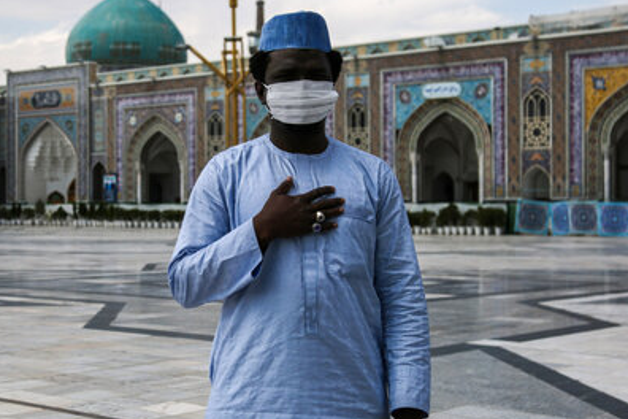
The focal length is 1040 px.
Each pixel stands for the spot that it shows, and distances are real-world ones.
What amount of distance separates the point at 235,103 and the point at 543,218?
9891 millimetres

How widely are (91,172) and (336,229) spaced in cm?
3647

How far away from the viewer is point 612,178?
27.8m

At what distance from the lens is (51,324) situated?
776 cm

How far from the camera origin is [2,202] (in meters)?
40.3

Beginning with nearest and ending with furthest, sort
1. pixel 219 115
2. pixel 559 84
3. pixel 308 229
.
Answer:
1. pixel 308 229
2. pixel 559 84
3. pixel 219 115

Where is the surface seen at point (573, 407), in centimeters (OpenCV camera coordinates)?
(117, 89, 477)

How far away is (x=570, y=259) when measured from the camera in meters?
16.1

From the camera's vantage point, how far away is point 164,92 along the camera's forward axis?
3524cm

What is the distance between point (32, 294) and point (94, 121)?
1097 inches

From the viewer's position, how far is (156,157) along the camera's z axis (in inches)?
1619

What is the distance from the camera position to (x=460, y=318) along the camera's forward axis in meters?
8.19

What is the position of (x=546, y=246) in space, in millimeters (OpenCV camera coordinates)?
(4510, 721, 20353)

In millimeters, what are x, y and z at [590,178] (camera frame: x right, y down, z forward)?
(6943, -779, 26281)

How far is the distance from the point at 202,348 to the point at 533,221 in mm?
20896

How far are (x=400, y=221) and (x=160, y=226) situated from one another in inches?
1240

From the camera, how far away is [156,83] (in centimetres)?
3547

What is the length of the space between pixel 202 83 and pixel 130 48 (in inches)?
268

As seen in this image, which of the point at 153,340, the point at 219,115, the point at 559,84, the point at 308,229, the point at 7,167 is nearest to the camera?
the point at 308,229

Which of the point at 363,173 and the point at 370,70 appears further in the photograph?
the point at 370,70

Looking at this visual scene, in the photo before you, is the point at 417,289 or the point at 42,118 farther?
the point at 42,118

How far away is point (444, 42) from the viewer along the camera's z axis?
96.7 feet

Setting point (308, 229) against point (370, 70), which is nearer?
point (308, 229)
